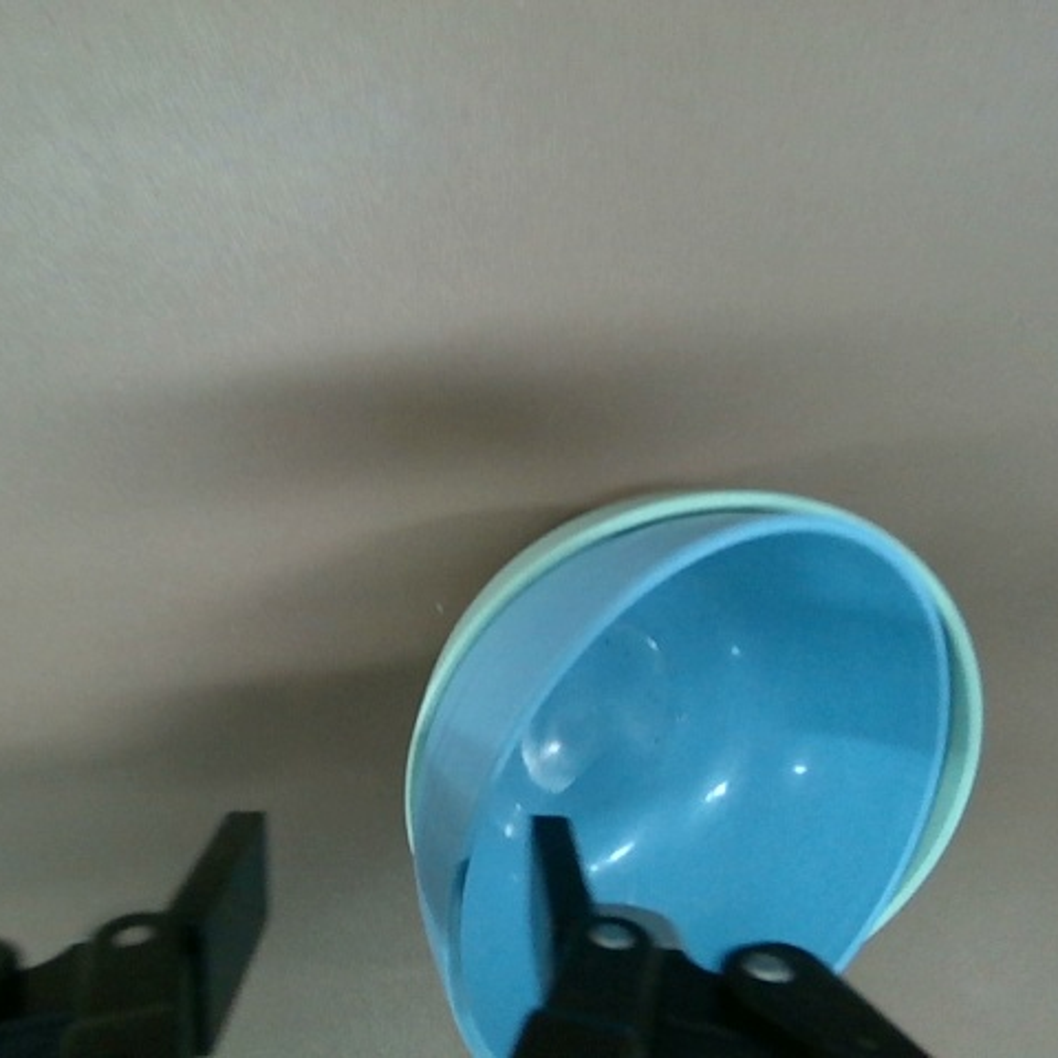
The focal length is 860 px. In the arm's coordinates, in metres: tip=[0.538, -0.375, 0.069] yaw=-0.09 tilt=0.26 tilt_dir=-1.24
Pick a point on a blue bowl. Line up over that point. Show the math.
Blue bowl: at (715, 688)
Spot straight below the gripper: (389, 767)
Offset right in the picture: about 0.088 m
Offset up in the picture: about -0.001 m
Picture right, in the arm's axes = (cos(yaw), sin(yaw)) = (cos(-0.09), sin(-0.09)) = (0.996, -0.090)
Picture up, in the arm's axes = (-sin(yaw), cos(yaw)) = (0.090, 0.996)
Move = offset right * picture right + offset up * picture up = 0.088 * (0.996, -0.090) + (-0.001) * (0.090, 0.996) = (0.088, -0.009) m
Target = tip + move = (0.538, -0.375) + (0.088, -0.009) = (0.626, -0.384) m
Length of the move = sqrt(0.088^2 + (-0.009)^2) = 0.088 m
Lined up before the move (within 0.02 m)? 0.088 >= 0.02, so no
